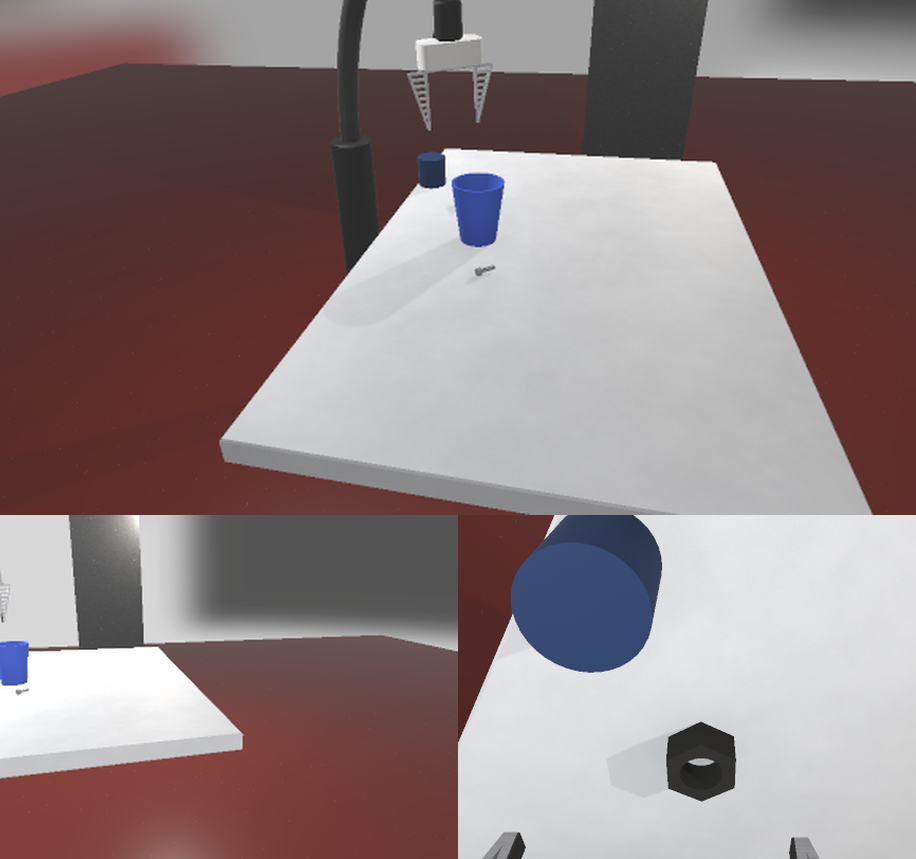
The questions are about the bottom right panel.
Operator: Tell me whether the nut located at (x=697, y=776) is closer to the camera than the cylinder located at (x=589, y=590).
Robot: No
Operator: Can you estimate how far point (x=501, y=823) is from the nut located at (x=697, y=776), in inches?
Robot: 6 inches
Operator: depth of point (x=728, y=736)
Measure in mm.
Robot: 267 millimetres
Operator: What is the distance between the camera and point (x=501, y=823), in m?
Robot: 0.32 metres
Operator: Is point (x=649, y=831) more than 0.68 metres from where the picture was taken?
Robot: No
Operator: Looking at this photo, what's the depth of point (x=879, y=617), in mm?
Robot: 227 millimetres
